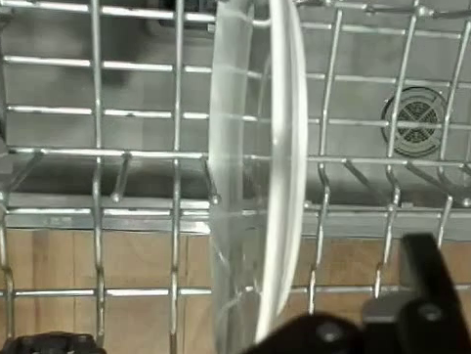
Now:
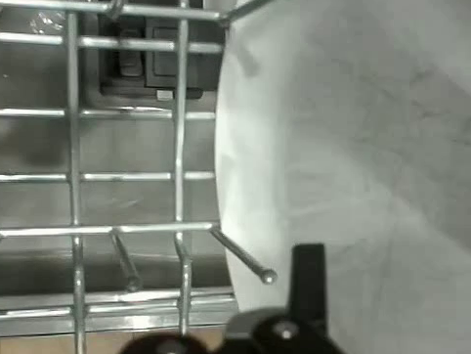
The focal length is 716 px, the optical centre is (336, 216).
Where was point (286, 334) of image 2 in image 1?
on the gripper
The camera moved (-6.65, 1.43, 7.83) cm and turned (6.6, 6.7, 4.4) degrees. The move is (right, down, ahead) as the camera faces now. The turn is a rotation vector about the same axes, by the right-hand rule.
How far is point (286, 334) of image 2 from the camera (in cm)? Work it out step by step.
Same point in image 1: it moves with the camera, so can't triangulate
Depth by eye: about 12.1 cm
